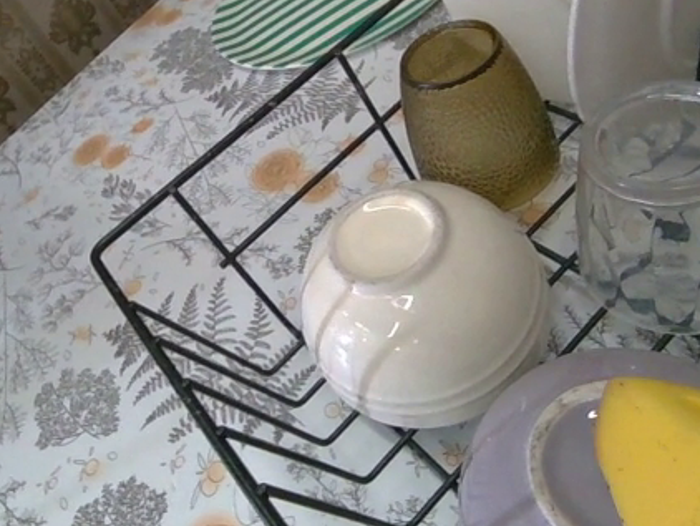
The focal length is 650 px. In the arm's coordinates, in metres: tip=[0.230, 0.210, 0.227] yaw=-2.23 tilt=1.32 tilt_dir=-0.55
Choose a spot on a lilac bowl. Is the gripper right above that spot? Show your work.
Lilac bowl: pixel (536, 483)
Spot straight below the gripper: below the picture
Gap right in the picture ≈ 0.028 m
Gap up in the picture ≈ 0.033 m
Picture right, in the arm's axes = (cos(yaw), sin(yaw)) = (cos(-2.23), sin(-2.23)) = (-0.612, -0.790)
Picture up, in the arm's axes = (-sin(yaw), cos(yaw)) = (0.790, -0.612)
Move = gap right × picture right + gap up × picture up = 0.028 × (-0.612, -0.790) + 0.033 × (0.790, -0.612) = (0.009, -0.042) m
Goal = tip + move = (0.230, 0.210) + (0.009, -0.042) = (0.239, 0.168) m
Length of the move = √(0.009² + (-0.042)²) = 0.043 m
Lined up (within 0.02 m)? 0.043 ≥ 0.02, so no
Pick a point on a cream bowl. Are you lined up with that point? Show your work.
Cream bowl: pixel (425, 297)
Spot straight below the gripper: below the picture
Gap right in the picture ≈ 0.009 m
Gap up in the picture ≈ 0.109 m
Picture right, in the arm's axes = (cos(yaw), sin(yaw)) = (cos(-2.23), sin(-2.23)) = (-0.612, -0.790)
Picture up, in the arm's axes = (-sin(yaw), cos(yaw)) = (0.790, -0.612)
Move = gap right × picture right + gap up × picture up = 0.009 × (-0.612, -0.790) + 0.109 × (0.790, -0.612) = (0.081, -0.074) m
Goal = tip + move = (0.230, 0.210) + (0.081, -0.074) = (0.311, 0.136) m
Length of the move = √(0.081² + (-0.074)²) = 0.110 m
Lined up (within 0.02 m)? 0.110 ≥ 0.02, so no
